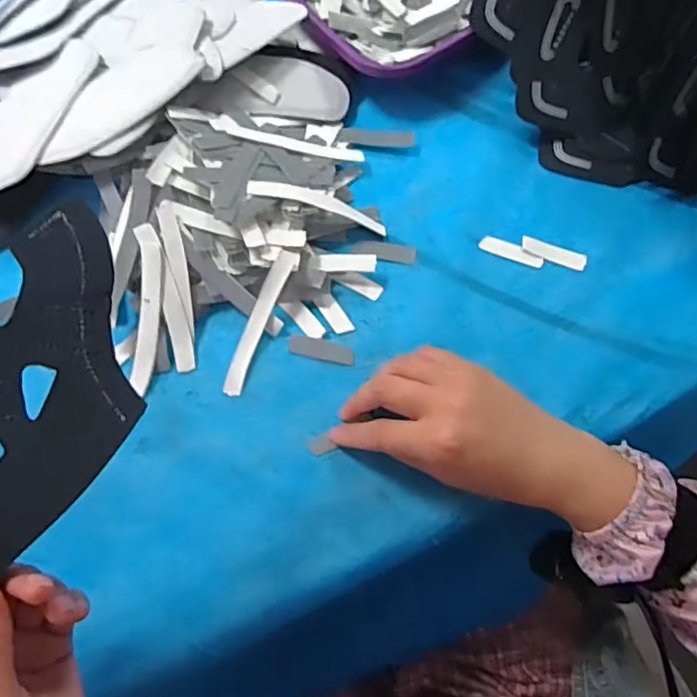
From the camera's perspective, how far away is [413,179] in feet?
1.484

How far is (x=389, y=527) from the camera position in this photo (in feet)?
1.135

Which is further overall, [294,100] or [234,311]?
[294,100]

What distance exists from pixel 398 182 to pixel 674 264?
0.211 metres

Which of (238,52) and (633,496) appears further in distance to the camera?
(238,52)

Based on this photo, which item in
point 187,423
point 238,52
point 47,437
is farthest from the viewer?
point 238,52

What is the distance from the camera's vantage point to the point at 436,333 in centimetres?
39.9

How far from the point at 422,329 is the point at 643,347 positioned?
15.0 centimetres

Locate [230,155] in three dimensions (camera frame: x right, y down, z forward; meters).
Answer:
(-0.087, -0.142, 0.423)

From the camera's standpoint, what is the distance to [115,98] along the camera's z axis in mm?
432

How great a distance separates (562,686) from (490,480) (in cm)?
20.6

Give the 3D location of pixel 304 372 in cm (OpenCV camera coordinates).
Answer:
(-3.0, 1.6, 39.3)

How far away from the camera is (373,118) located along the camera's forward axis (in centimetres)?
46.8

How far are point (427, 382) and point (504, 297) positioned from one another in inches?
4.56

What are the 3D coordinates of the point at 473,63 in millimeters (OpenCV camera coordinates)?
(100, -228, 457)

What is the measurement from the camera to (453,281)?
41.4 cm

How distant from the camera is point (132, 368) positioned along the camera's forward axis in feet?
1.309

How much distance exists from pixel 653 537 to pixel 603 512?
2.7cm

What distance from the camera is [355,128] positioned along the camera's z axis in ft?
1.523

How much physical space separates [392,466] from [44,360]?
208 millimetres

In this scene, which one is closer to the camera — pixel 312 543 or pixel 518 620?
pixel 312 543

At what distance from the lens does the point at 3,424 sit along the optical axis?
246 millimetres

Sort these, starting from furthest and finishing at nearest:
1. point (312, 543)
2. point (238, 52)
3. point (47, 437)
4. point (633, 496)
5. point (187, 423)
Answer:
point (238, 52) > point (187, 423) > point (312, 543) > point (633, 496) > point (47, 437)
